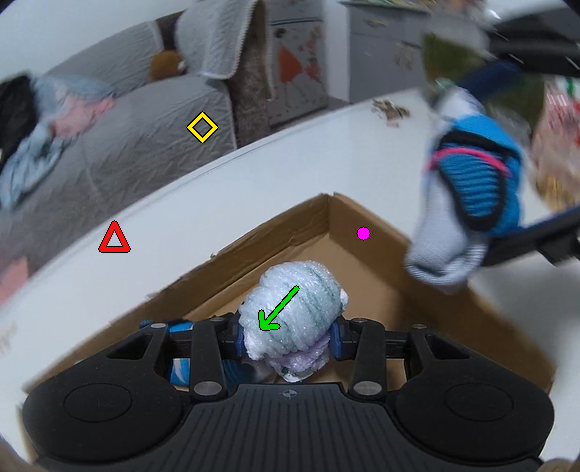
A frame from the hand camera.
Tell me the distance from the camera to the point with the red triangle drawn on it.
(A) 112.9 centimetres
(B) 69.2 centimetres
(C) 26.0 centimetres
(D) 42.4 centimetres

(C)

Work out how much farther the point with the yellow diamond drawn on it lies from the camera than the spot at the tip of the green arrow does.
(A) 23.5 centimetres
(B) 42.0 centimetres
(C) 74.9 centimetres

(C)

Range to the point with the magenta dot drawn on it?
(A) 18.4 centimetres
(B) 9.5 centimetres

(A)

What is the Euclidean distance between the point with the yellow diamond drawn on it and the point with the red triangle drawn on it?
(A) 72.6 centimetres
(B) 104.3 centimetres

(A)

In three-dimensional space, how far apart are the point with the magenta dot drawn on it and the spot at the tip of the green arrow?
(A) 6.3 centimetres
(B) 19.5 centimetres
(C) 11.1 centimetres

(C)

